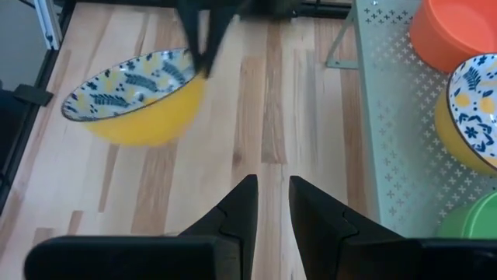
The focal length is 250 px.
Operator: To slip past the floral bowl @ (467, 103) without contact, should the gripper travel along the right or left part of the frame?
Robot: left
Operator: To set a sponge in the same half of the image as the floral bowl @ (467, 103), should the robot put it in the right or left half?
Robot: right
